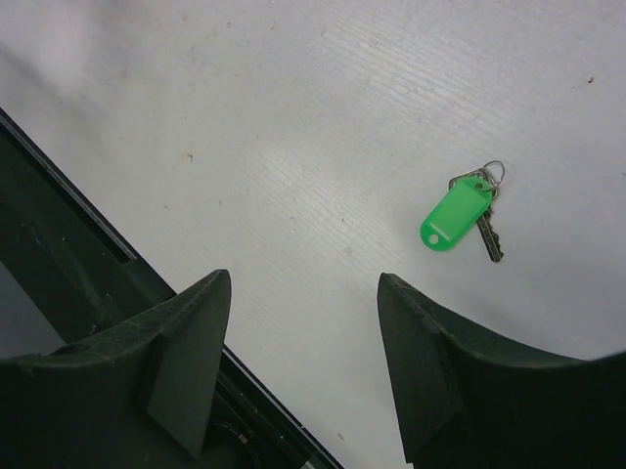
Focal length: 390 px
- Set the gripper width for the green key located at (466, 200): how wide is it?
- I'd estimate 2.2 centimetres.
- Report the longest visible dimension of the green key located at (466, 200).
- Somewhere around 4.8 centimetres.
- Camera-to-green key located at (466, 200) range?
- The green key located at (466, 200) sits about 21.5 centimetres away.
